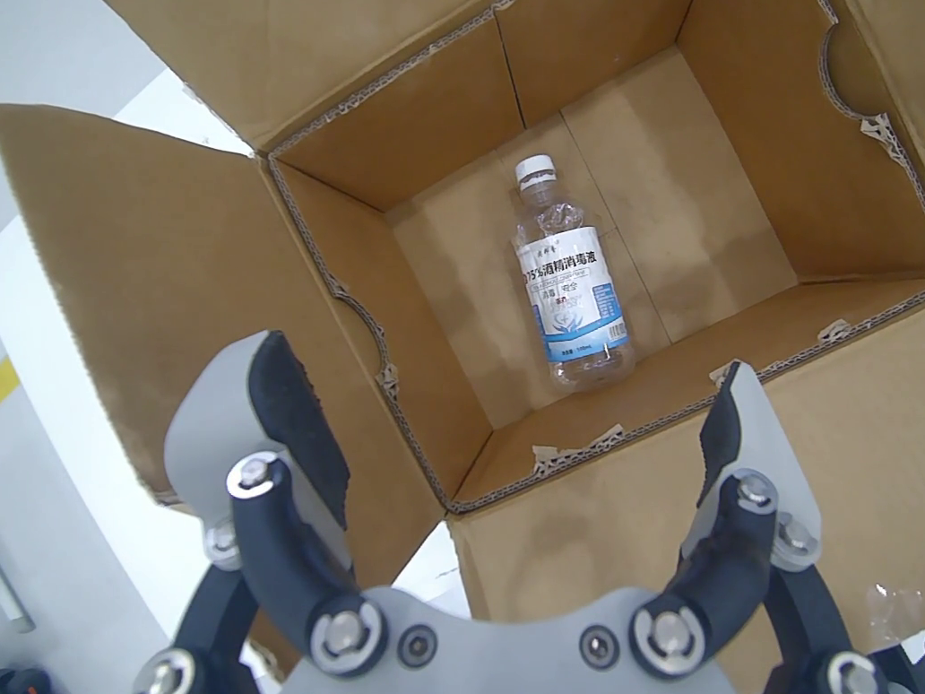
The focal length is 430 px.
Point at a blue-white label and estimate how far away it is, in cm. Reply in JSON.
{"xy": [570, 290], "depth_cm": 30.9}
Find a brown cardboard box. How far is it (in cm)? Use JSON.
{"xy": [801, 92], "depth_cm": 24.3}
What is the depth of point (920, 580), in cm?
16.7
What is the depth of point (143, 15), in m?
0.18
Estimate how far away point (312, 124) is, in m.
0.23
